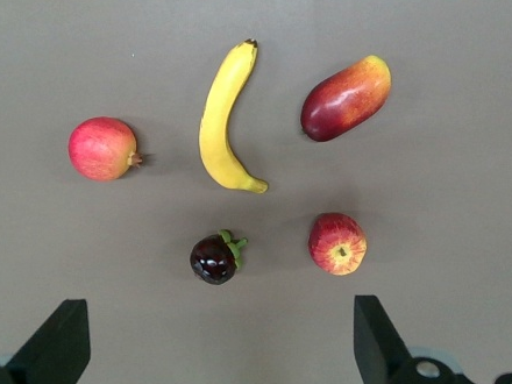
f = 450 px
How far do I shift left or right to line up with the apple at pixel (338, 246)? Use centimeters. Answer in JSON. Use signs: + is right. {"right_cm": 11.0}
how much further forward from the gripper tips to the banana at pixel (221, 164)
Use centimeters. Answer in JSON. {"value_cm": 38.3}
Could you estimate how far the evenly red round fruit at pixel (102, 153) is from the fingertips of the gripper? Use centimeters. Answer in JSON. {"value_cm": 38.9}
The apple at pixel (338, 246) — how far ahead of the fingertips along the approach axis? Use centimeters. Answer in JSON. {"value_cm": 36.0}
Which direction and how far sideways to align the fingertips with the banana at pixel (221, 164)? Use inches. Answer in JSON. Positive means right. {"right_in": -1.1}
